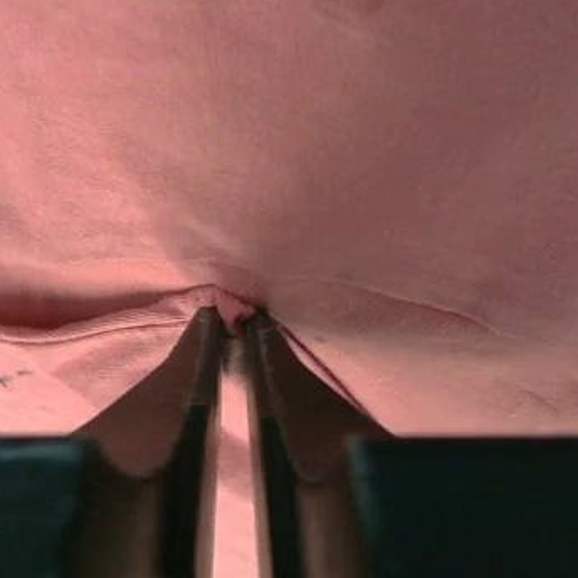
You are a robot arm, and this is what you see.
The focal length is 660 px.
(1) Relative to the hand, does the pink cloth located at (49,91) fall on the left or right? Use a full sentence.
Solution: Horizontally, the pink cloth located at (49,91) is offset from the gripper to the left.
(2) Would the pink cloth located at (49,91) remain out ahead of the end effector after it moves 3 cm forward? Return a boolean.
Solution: False
